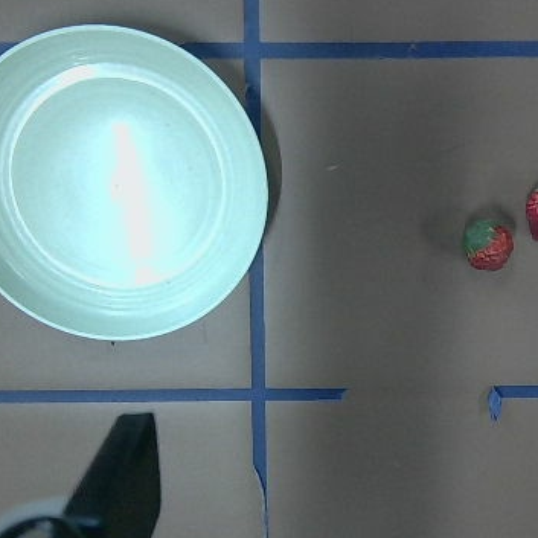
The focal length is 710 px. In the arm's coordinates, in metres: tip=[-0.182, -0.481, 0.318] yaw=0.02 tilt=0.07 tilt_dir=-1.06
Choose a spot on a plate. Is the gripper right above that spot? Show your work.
Plate: at (108, 195)
Spot straight below the gripper: (330, 184)
Error right in the picture ≈ -0.144 m
Error up in the picture ≈ -0.004 m
Picture right, in the arm's axes = (cos(yaw), sin(yaw)) = (cos(0.02), sin(0.02)) = (1.000, 0.020)
Picture up, in the arm's axes = (-sin(yaw), cos(yaw)) = (-0.020, 1.000)
Move = error right · picture right + error up · picture up = -0.144 · (1.000, 0.020) + (-0.004) · (-0.020, 1.000) = (-0.144, -0.007) m
Goal = tip + move = (-0.182, -0.481) + (-0.144, -0.007) = (-0.326, -0.488) m
Length of the move = √((-0.144)² + (-0.007)²) = 0.144 m
Lined up (within 0.02 m)? 0.144 ≥ 0.02, so no
